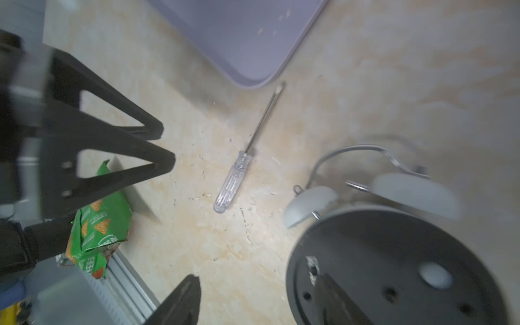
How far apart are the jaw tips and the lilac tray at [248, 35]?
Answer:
Approximately 19.7 cm.
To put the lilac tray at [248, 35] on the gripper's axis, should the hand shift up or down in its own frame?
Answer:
Up.
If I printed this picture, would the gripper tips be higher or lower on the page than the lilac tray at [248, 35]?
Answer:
Lower.
